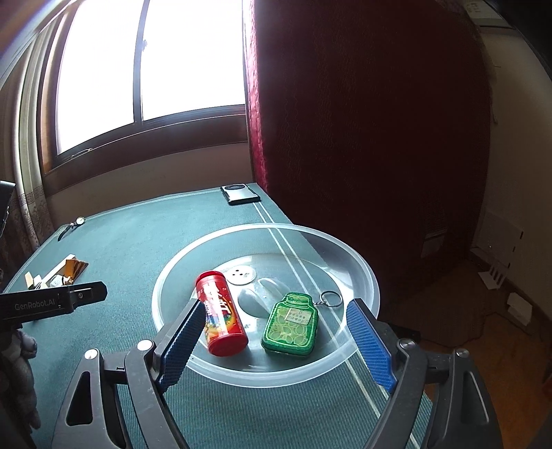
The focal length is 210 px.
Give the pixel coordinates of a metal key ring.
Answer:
(331,299)

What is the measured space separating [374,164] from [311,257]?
514 mm

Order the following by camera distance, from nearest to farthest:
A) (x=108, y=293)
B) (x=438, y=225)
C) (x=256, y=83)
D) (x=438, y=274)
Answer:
1. (x=108, y=293)
2. (x=256, y=83)
3. (x=438, y=225)
4. (x=438, y=274)

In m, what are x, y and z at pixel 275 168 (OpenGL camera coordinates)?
(-0.004, 0.199, -0.547)

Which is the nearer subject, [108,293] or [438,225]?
[108,293]

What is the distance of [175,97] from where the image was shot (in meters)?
0.672

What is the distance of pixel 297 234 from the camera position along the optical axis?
0.991 feet

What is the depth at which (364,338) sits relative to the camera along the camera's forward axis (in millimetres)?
87

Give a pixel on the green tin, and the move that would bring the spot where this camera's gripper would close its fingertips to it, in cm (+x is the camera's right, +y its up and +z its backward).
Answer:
[292, 325], offset (1.2, -3.2, -4.1)

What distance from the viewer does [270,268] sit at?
272 millimetres

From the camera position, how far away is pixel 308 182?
58.5 centimetres

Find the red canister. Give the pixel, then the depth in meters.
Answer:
(221, 313), 0.172 meters

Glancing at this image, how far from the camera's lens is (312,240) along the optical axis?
0.293 m

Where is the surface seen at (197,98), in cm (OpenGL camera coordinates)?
(-33.8, 61.3, -70.5)

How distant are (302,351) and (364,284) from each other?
0.094m

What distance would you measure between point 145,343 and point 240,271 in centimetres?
19.6

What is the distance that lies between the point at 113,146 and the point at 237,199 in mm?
611

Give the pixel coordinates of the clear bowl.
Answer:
(366, 273)

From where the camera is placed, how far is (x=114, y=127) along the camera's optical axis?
61.3 cm

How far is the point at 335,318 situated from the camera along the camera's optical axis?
7.80 inches

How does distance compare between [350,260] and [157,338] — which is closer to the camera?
[157,338]
